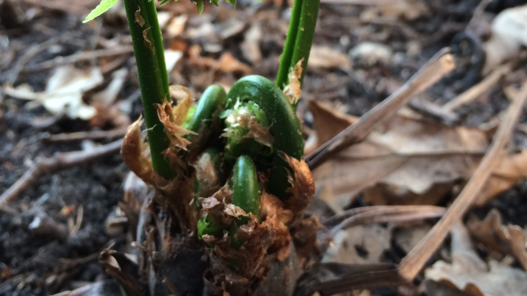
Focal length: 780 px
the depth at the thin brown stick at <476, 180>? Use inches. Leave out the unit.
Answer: 13.1
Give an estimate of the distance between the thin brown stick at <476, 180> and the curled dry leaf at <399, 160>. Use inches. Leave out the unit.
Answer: 1.5
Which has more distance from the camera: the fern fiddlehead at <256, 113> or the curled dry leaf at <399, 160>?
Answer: curled dry leaf
